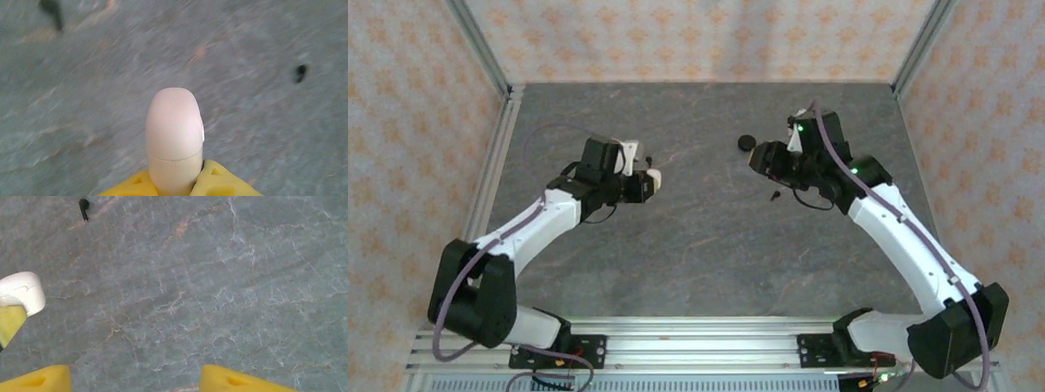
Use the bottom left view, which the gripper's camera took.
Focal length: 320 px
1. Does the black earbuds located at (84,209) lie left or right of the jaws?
left
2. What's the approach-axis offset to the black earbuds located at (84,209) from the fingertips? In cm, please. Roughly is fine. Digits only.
37
